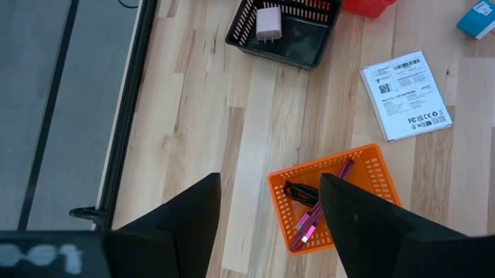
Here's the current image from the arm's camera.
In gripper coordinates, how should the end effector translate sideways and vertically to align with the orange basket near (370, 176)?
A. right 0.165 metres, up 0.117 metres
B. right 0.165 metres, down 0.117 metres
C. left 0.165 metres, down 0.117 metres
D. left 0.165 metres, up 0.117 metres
B
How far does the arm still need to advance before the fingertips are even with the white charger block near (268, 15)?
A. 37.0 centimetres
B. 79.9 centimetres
A
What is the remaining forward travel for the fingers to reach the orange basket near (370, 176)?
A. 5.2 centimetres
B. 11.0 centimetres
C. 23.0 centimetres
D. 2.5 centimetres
C
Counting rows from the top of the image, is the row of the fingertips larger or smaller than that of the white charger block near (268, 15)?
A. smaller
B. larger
B
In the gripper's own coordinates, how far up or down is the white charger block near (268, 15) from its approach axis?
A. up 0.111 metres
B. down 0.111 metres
A
